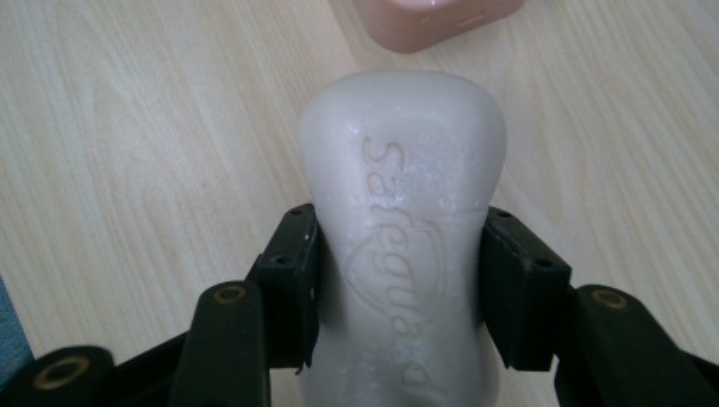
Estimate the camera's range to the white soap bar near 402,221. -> 70 mm
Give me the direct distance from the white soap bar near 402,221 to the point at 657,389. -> 43 mm
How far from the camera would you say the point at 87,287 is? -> 163 mm
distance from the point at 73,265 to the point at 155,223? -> 40 mm
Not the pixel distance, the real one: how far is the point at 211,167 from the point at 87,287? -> 76 mm
